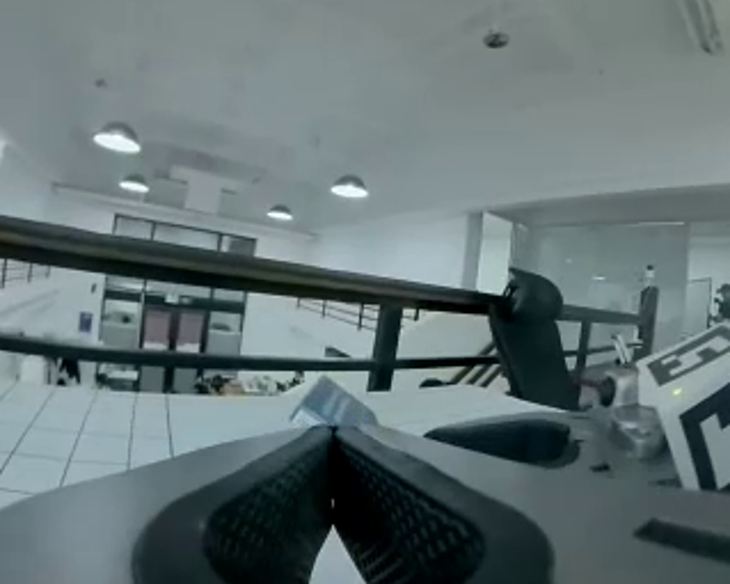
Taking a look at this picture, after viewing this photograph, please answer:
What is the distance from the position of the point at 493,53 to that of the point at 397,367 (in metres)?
3.512

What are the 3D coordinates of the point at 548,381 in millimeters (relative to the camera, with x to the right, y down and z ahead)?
(592, 294, 1061)

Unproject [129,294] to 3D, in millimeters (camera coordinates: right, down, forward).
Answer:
(-5099, 137, 6538)

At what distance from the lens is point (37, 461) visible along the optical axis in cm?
24.8

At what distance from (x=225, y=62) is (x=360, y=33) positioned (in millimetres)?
1618

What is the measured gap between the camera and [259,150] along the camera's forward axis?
17.458ft

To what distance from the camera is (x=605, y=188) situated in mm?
2950

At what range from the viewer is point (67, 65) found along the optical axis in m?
2.737

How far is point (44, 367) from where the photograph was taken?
5.060m

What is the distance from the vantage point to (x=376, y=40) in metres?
2.955

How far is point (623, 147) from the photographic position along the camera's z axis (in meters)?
2.795

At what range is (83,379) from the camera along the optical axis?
585.7 cm

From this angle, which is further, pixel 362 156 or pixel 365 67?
pixel 362 156

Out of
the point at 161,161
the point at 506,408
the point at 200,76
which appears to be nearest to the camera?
the point at 506,408

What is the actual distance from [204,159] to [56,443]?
6423 mm

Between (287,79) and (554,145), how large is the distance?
124.05 inches

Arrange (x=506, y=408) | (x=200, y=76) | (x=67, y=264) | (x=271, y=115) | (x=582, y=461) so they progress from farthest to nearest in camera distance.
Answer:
(x=271, y=115) > (x=200, y=76) > (x=506, y=408) > (x=67, y=264) > (x=582, y=461)

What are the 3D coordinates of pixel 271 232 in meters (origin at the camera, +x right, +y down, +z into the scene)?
(-1.933, -1.223, 6.877)

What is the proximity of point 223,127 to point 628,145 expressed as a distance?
5.164 meters

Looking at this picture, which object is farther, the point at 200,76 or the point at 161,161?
the point at 161,161

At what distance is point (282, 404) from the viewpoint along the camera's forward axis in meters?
0.591

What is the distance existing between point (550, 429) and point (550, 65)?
4108 millimetres

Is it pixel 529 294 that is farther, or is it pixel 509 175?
pixel 509 175
